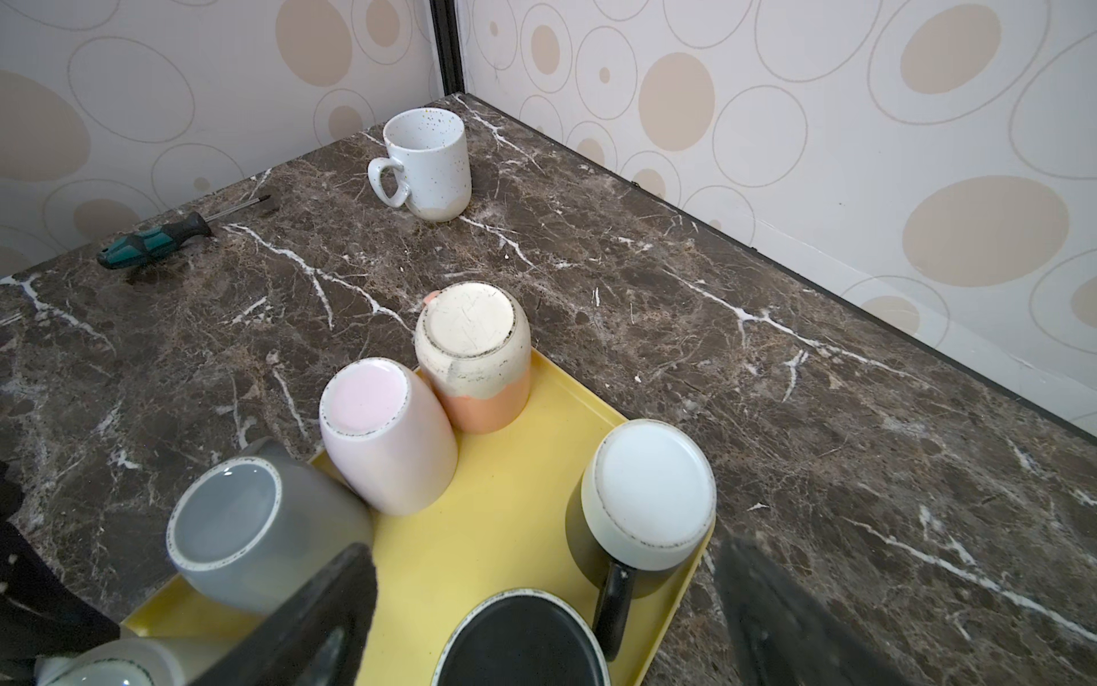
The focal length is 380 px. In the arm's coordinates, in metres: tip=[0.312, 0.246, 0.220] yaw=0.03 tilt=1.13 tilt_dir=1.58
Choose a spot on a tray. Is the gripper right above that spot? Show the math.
Tray: at (485, 544)
Spot straight below the gripper: (535, 607)
Gap right in the picture: about -0.036 m
Gap up in the picture: about 0.045 m
Picture right, in the arm's axes = (cos(yaw), sin(yaw)) = (cos(0.03), sin(0.03)) = (1.000, 0.030)
Picture up, in the arm's axes = (-sin(yaw), cos(yaw)) = (-0.030, 1.000)
Move = gap right * picture right + gap up * picture up = -0.036 * (1.000, 0.030) + 0.045 * (-0.030, 1.000) = (-0.037, 0.044) m
New position = tip + move = (0.312, 0.246) + (-0.037, 0.044) = (0.275, 0.290) m
Length of the move = sqrt((-0.037)^2 + 0.044^2) = 0.057 m
Lined up (within 0.02 m)? 0.057 >= 0.02, so no
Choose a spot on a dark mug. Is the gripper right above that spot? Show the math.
Dark mug: at (649, 484)
Spot straight below the gripper: (535, 607)
Gap right in the picture: about 0.062 m
Gap up in the picture: about 0.052 m
Picture right, in the arm's axes = (cos(yaw), sin(yaw)) = (cos(0.03), sin(0.03)) = (1.000, 0.030)
Picture up, in the arm's axes = (-sin(yaw), cos(yaw)) = (-0.030, 1.000)
Move = gap right * picture right + gap up * picture up = 0.062 * (1.000, 0.030) + 0.052 * (-0.030, 1.000) = (0.060, 0.054) m
New position = tip + move = (0.312, 0.246) + (0.060, 0.054) = (0.372, 0.300) m
Length of the move = sqrt(0.060^2 + 0.054^2) = 0.081 m
Lined up (within 0.02 m)? 0.081 >= 0.02, so no
